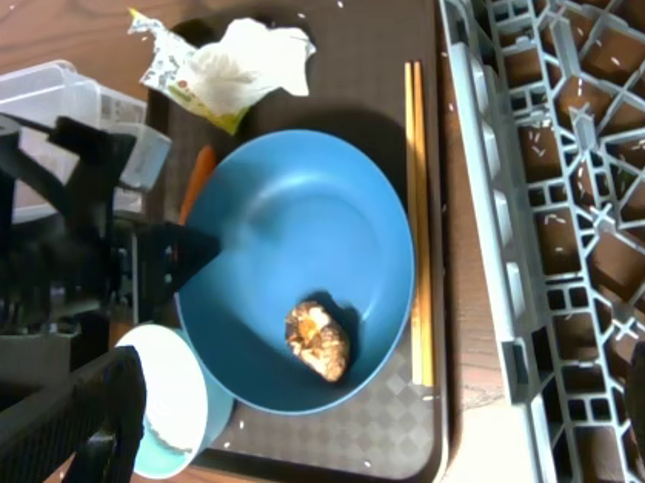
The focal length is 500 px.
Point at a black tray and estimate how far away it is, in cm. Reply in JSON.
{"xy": [374, 439], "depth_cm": 36.8}
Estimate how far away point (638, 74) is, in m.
0.31
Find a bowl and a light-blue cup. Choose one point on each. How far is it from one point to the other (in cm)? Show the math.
Bowl: pixel (299, 208), depth ≈ 41.2 cm
Light-blue cup: pixel (176, 411), depth ≈ 43.0 cm
Difference in the image plane ≈ 20.8 cm
Depth difference = 43.0 − 41.2 = 1.8 cm
Distance = √(difference in the image plane² + depth difference²) = √(20.8² + 1.8²) = 20.9 cm
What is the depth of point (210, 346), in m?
0.38
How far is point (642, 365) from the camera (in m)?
0.09
